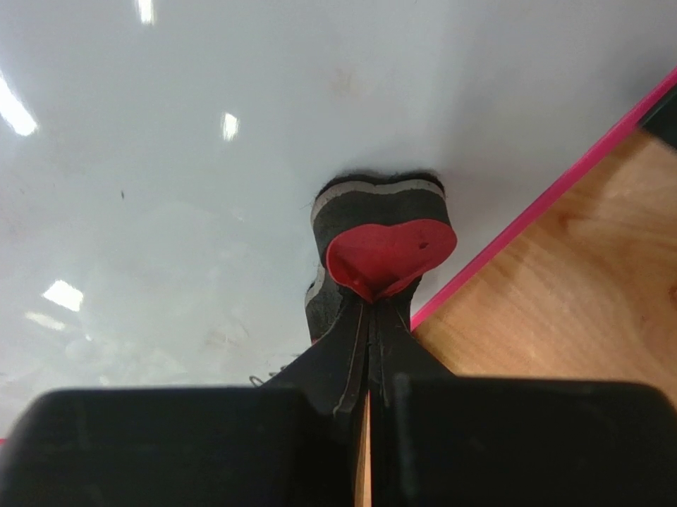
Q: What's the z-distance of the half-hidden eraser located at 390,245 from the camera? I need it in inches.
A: 4.8
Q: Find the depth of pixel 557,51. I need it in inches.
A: 4.1
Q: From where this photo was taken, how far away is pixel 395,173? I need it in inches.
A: 5.2
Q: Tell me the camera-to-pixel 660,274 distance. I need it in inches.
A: 5.4
